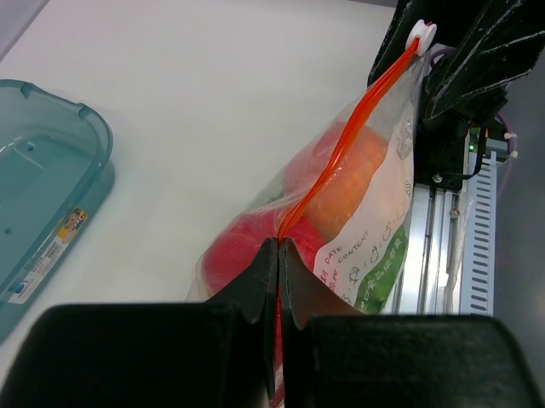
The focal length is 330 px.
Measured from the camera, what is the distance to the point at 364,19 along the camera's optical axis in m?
0.60

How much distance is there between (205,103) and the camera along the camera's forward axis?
53.0 cm

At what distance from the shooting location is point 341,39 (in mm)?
579

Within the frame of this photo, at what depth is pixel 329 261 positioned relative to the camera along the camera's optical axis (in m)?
0.17

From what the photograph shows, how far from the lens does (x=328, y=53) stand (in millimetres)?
566

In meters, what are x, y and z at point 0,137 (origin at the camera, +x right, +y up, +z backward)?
(-0.413, 0.101, -0.491)

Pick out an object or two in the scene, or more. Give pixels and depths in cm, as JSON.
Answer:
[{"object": "zip-top bag", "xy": [370, 226], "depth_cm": 18.4}, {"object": "orange-red zip strip", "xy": [341, 144], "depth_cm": 16.1}]

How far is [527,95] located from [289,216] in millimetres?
567

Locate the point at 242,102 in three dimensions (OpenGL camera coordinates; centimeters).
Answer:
(-5.5, 16.3, -52.9)

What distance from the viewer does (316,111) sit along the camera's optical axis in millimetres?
519

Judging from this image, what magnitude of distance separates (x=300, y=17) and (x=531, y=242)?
1.699ft

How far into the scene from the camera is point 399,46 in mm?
183

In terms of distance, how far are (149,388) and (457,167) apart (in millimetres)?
508

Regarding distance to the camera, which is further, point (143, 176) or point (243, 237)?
point (143, 176)

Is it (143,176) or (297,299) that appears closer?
(297,299)

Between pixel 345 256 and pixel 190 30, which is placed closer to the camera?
pixel 345 256

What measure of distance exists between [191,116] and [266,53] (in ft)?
0.57

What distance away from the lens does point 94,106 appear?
0.54 m
